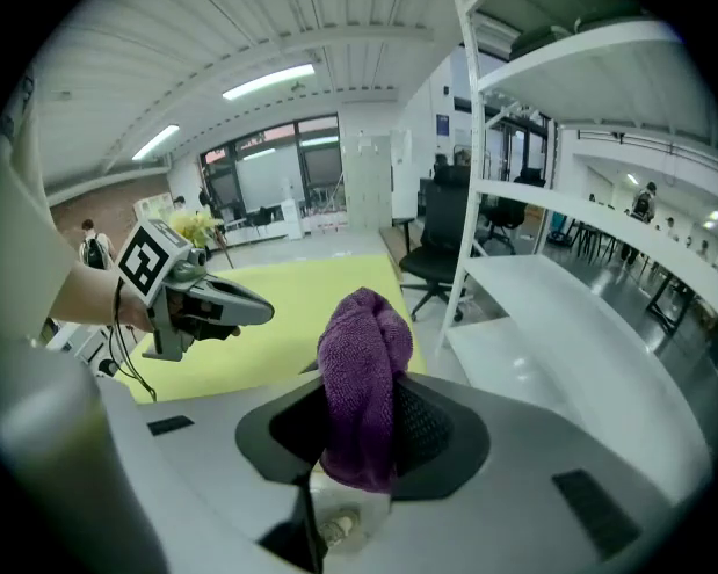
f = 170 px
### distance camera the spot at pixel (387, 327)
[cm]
10.2 centimetres.

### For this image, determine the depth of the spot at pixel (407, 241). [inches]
55.9 inches.

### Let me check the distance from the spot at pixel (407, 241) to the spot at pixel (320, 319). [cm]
122.6 centimetres.

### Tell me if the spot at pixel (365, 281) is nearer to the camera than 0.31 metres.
No.

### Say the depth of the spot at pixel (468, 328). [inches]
40.5 inches.

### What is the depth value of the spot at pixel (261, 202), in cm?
369.5 centimetres.

